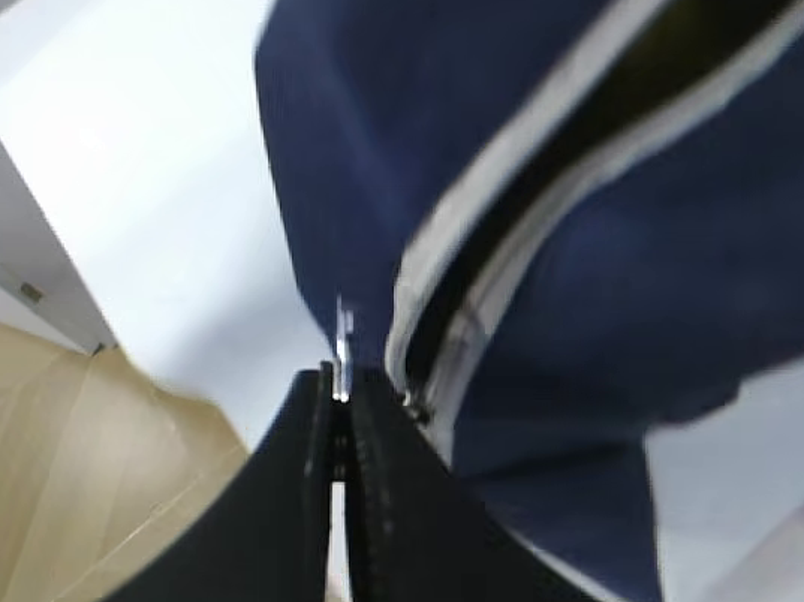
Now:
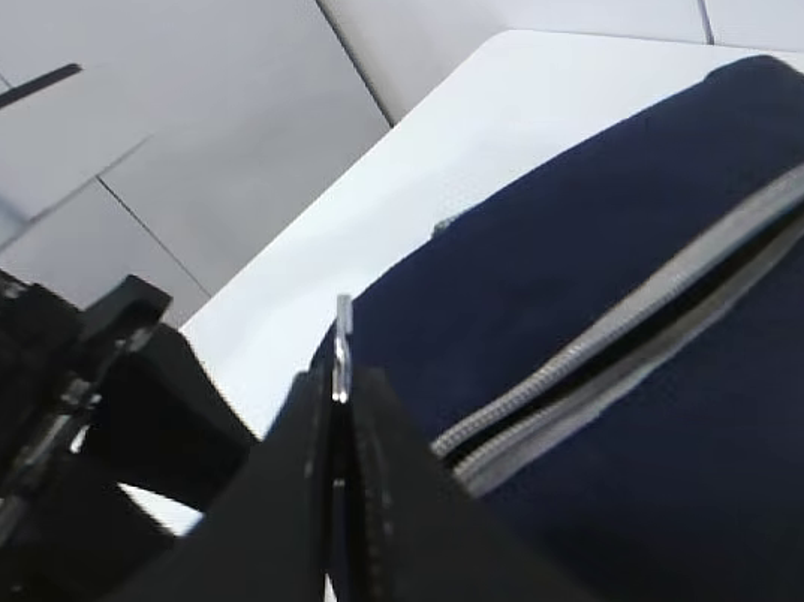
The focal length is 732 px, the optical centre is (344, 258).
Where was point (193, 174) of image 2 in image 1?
out of view
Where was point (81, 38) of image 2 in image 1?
out of view
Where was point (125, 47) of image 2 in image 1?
out of view
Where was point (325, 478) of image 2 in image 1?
on the gripper
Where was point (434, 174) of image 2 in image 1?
out of view
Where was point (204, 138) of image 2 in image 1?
out of view
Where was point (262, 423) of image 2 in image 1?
[184, 53]
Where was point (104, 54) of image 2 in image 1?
out of view
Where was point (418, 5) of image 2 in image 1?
out of view
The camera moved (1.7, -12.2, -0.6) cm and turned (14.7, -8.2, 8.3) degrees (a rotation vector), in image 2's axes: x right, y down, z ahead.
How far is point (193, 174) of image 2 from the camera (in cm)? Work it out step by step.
Match in image 1: out of view, so can't triangulate
Estimated depth ≈ 119.9 cm
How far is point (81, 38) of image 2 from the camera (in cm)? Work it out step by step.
Match in image 1: out of view, so can't triangulate
Estimated depth ≈ 103.8 cm
